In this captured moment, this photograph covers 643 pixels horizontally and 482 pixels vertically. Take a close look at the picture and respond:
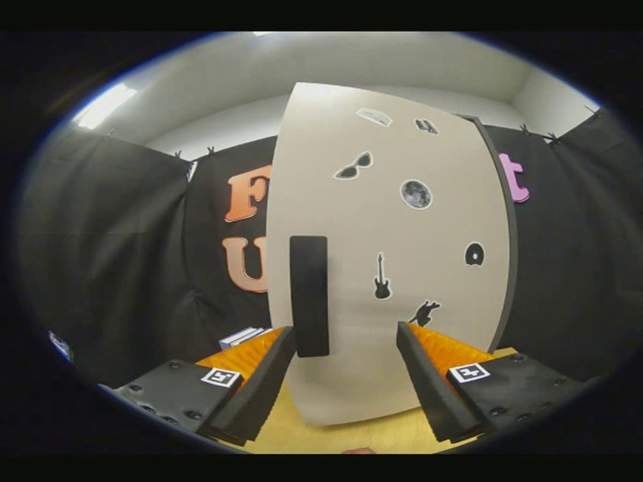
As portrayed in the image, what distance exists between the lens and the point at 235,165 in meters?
1.103

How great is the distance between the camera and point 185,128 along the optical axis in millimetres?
2179

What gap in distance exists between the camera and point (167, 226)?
3.381 feet

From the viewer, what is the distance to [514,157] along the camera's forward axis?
25.35 inches

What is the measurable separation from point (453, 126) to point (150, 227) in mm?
1296

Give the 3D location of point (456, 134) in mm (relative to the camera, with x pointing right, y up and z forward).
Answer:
(238, 230, 314)

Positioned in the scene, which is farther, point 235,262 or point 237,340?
point 235,262

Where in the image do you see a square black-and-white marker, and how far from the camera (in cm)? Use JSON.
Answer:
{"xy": [220, 376], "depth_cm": 7.5}

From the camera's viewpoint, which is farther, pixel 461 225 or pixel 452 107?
pixel 452 107

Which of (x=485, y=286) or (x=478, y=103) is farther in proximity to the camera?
(x=478, y=103)

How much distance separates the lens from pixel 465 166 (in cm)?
30.1

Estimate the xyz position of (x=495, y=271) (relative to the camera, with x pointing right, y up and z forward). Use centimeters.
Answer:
(27.7, -5.2, 28.1)

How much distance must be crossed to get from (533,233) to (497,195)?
60.8 centimetres

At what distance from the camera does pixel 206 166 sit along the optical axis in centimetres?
118.9

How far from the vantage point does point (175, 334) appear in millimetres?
897

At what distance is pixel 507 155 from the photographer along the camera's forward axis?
0.657 meters

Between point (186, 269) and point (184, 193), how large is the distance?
20.60 inches

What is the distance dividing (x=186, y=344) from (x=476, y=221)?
1303 mm
